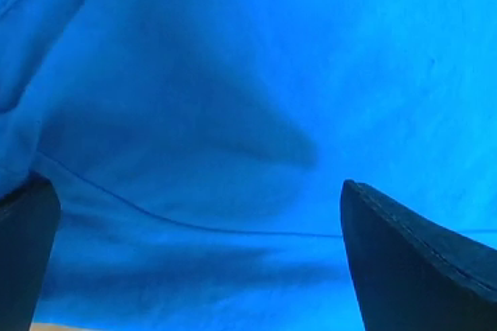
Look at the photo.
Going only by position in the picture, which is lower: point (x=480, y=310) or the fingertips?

point (x=480, y=310)

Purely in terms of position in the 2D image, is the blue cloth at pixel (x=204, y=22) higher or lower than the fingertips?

higher

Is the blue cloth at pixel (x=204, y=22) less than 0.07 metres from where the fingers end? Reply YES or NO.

YES

